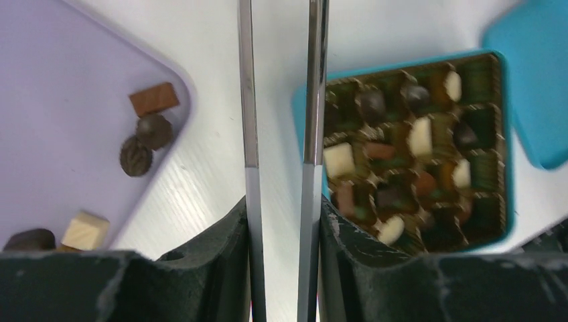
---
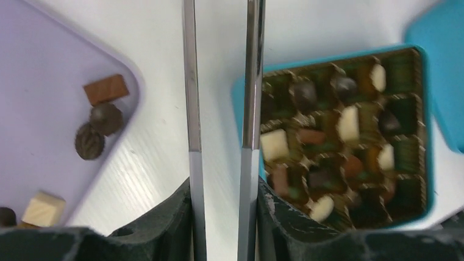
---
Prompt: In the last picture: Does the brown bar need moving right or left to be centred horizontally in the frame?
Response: Right.

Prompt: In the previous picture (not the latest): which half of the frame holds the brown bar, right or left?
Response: Left.

